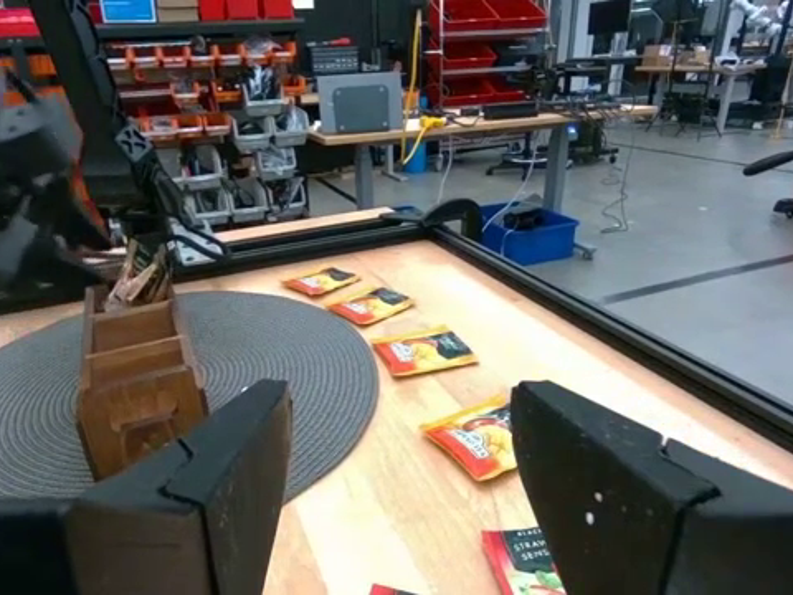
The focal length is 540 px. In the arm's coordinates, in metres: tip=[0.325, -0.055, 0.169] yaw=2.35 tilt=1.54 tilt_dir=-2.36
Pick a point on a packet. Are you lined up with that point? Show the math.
Packet: at (430, 349)
Going straight down, the gripper lands: below the image
Gap right in the image ≈ 0.048 m
Gap up in the image ≈ 0.319 m
Image right, in the arm's axes = (cos(yaw), sin(yaw)) = (cos(2.35), sin(2.35)) = (-0.703, 0.711)
Image up, in the arm's axes = (-sin(yaw), cos(yaw)) = (-0.711, -0.703)
Move = gap right × image right + gap up × image up = 0.048 × (-0.703, 0.711) + 0.319 × (-0.711, -0.703) = (-0.261, -0.190) m
Goal = tip + move = (0.325, -0.055) + (-0.261, -0.190) = (0.064, -0.245) m
Length of the move = √((-0.261)² + (-0.190)²) = 0.323 m
Lined up (within 0.02 m)? 0.323 ≥ 0.02, so no
